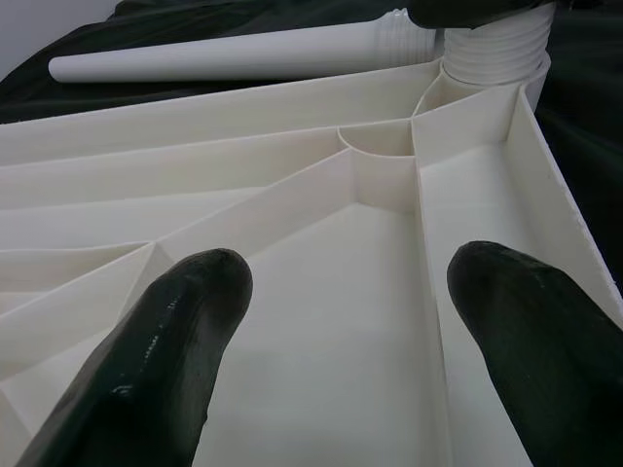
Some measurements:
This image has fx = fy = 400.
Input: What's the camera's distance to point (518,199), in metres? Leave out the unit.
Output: 0.174
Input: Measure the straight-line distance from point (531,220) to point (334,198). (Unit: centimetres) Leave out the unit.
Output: 8.7
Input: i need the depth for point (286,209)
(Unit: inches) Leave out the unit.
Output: 7.5
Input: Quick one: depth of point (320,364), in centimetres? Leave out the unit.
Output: 13.7
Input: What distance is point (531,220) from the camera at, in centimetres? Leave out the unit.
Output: 16.3
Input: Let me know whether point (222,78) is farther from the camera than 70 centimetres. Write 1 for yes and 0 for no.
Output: 0
